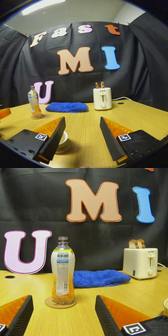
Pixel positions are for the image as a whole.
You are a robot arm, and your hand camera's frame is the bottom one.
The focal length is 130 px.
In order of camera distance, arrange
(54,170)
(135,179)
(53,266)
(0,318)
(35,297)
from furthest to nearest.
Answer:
(135,179) > (54,170) > (35,297) > (53,266) > (0,318)

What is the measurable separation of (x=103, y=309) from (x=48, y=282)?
470mm

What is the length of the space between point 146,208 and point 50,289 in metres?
0.910

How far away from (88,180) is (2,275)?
85.0 cm

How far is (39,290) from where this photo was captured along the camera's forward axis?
1.400 feet

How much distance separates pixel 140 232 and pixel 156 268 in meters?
0.407

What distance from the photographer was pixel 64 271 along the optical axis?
0.945 ft

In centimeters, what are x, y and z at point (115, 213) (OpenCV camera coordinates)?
(21.9, -28.9, 79.0)

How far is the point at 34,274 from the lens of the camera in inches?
25.86

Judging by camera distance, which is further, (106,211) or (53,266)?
(106,211)

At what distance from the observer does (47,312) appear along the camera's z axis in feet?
0.879

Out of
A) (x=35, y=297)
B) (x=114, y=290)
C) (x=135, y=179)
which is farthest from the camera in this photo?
(x=135, y=179)

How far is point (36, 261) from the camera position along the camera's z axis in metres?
0.663

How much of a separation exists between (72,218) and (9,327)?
0.719 metres

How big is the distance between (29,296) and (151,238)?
955 millimetres

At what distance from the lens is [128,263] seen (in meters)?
0.642

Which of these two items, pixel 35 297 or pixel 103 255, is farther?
pixel 103 255

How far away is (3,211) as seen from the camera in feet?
2.042

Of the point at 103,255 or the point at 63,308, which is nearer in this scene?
the point at 63,308

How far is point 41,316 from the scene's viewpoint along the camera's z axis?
0.800 ft

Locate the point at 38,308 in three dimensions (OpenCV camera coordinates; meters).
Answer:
(-0.112, 0.172, 0.285)

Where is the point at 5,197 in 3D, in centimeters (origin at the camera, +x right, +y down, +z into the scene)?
(-49.0, -39.4, 61.2)

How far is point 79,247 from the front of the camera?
2.507ft
